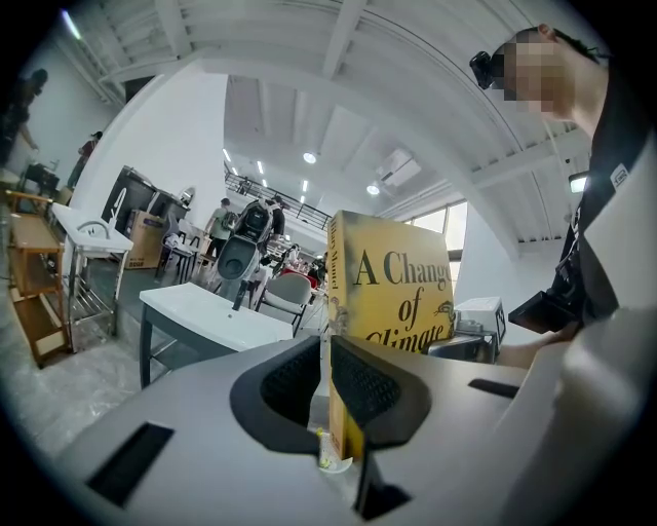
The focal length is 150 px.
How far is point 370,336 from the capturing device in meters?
0.132

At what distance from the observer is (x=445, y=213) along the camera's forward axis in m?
4.569

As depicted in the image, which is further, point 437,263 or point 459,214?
point 459,214

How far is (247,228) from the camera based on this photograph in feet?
4.935

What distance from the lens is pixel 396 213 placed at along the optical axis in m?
6.563

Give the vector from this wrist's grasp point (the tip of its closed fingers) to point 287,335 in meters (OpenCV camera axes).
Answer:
(-0.235, 0.379, 0.703)

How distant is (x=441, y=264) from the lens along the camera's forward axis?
0.177 meters

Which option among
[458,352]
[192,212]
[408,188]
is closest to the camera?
[458,352]

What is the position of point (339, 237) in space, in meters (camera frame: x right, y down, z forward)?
(0.010, -0.020, 0.141)

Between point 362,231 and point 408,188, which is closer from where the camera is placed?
point 362,231

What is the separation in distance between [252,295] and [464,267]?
446.4cm

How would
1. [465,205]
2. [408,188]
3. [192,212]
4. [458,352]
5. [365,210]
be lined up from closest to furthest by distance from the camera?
[458,352]
[192,212]
[465,205]
[408,188]
[365,210]

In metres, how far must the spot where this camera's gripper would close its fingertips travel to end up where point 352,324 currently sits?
0.025

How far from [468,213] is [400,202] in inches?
118.85

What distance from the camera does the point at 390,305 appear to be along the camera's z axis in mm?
142

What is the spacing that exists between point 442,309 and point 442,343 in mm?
42

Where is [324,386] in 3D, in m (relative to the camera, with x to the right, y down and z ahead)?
(-0.027, 1.139, 1.154)

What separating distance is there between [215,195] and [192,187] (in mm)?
1263

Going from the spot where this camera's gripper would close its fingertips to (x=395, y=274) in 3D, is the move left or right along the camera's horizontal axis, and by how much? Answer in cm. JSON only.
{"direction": "right", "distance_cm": 6.0}

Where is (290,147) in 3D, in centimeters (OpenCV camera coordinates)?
(-163.3, -482.3, 574.2)

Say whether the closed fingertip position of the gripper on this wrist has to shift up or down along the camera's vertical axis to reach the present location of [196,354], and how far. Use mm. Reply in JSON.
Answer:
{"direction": "down", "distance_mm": 526}

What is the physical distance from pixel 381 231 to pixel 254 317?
946 mm

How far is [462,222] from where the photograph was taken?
3.763m

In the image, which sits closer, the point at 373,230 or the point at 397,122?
the point at 373,230

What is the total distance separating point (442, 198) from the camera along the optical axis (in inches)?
178.40

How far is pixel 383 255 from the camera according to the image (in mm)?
148

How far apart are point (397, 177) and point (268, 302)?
20.158 feet
